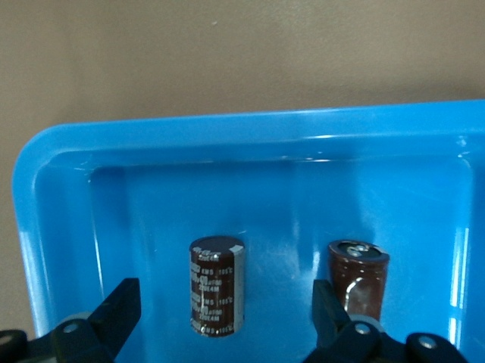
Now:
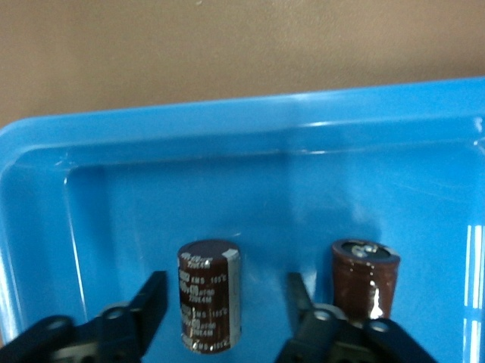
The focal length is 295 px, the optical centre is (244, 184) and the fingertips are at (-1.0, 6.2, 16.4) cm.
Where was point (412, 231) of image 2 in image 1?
[402, 234]
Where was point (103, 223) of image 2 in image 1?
[122, 218]
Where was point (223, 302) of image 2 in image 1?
[229, 292]
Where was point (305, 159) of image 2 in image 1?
[307, 167]
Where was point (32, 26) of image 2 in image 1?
[64, 40]
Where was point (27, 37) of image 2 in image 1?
[59, 49]
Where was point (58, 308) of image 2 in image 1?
[81, 291]
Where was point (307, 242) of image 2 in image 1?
[307, 241]
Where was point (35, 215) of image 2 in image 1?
[63, 210]
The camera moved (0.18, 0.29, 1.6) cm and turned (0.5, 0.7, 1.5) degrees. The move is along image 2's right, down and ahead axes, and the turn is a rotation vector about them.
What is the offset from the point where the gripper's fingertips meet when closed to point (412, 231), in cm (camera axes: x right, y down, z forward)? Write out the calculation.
Same point in image 1: (402, 234)
Lens distortion: small
With the camera's turn undone = (402, 234) rotated by (-0.5, -0.7, -1.5) degrees = (399, 232)
Disparity in x = 399 - 412 = -13 px
Pixels from centre = 399 - 244 = 155 px
Depth = (focal length * move right - pixels from centre * move ahead) / disparity = (295 * 0.18 - 155 * 1.6) / (-13) = (53.1 - 248) / (-13) = -194.9 / (-13) = 15.0 cm
Right of the camera = (x - centre x) * depth / focal length = (412 - 244) * 15.0 / 295 = 8.5 cm
Down from the camera = (y - centre y) * depth / focal length = (231 - 184) * 15.0 / 295 = 2.4 cm
Offset = (right, down, depth) - fingertips = (8.5, 2.4, 15.0) - (-1.0, 6.2, 16.4) = (9.5, -3.8, -1.4) cm
Between the fingers? no
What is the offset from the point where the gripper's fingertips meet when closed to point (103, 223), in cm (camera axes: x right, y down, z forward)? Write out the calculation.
Same point in image 1: (122, 218)
Lens distortion: small
With the camera's turn undone = (122, 218) rotated by (-0.5, -0.7, -1.5) degrees = (119, 224)
Disparity in x = 119 - 103 = 16 px
Pixels from centre = 119 - 244 = -125 px
Depth = (focal length * move right - pixels from centre * move ahead) / disparity = (295 * 0.18 - (-125) * 1.6) / 16 = (53.1 - (-200)) / 16 = 253.1 / 16 = 15.8 cm
Right of the camera = (x - centre x) * depth / focal length = (103 - 244) * 15.8 / 295 = -7.6 cm
Down from the camera = (y - centre y) * depth / focal length = (223 - 184) * 15.8 / 295 = 2.1 cm
Offset = (right, down, depth) - fingertips = (-7.6, 2.1, 15.8) - (-1.0, 6.2, 16.4) = (-6.6, -4.1, -0.6) cm
Between the fingers? no
